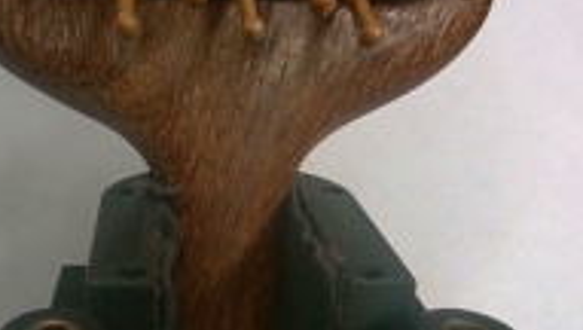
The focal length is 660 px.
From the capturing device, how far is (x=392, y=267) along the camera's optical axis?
0.263 feet

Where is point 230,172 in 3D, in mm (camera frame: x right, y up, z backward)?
(-8, -1, -90)

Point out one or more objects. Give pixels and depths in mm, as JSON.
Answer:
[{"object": "hairbrush", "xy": [230, 129], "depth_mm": 90}]

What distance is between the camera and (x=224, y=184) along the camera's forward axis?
0.296 feet

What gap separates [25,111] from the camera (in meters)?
0.176

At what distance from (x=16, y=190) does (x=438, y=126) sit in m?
0.123

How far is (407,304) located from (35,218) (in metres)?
0.116

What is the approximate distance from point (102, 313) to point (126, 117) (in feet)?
0.097

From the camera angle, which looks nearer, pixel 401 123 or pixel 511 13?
pixel 401 123

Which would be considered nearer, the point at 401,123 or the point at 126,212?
the point at 126,212

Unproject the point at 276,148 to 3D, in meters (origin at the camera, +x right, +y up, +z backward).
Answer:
(-0.002, 0.002, -0.092)

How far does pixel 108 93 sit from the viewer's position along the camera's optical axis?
0.087m

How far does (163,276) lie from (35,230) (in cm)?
10.2

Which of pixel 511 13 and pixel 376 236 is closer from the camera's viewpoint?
pixel 376 236

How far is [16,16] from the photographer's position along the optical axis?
0.277 ft

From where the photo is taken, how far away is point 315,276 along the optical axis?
8.0 centimetres

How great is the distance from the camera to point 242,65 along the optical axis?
91 mm

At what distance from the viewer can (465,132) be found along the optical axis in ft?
0.688
